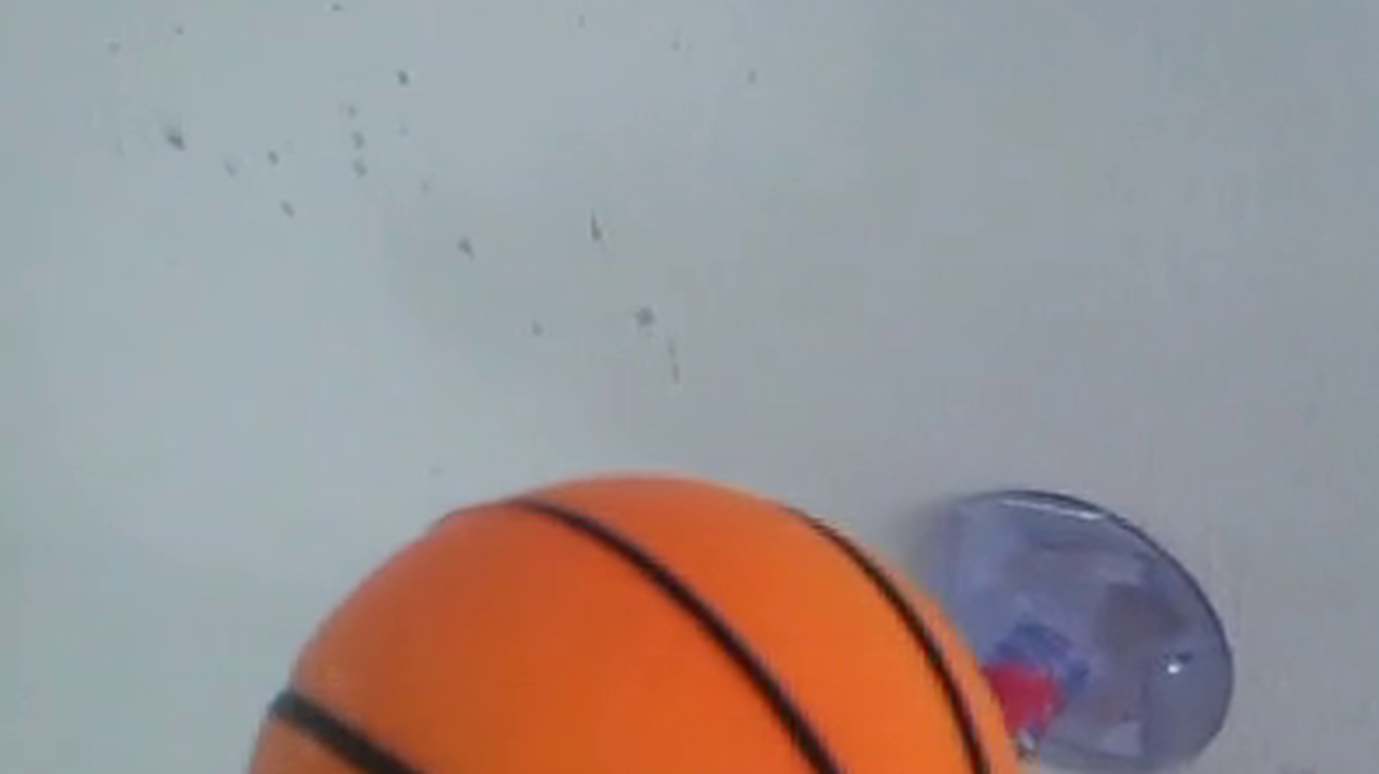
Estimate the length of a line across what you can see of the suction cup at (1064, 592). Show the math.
True span ≈ 4.3 cm
Opposite edges: (1003, 491), (1173, 769)
Span in the image = √((1173 − 1003)² + (769 − 491)²) = 326 px
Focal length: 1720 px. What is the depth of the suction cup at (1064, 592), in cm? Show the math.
Distance = focal length × true span / span in the image = 1720 × 4.3 / 326 = 22.7 cm
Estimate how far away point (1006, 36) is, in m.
0.190
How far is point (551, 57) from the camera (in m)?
0.228
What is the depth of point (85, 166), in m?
0.299
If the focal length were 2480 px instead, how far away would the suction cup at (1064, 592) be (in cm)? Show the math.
Distance = focal length × true span / span in the image = 2480 × 4.3 / 326 = 32.7 cm
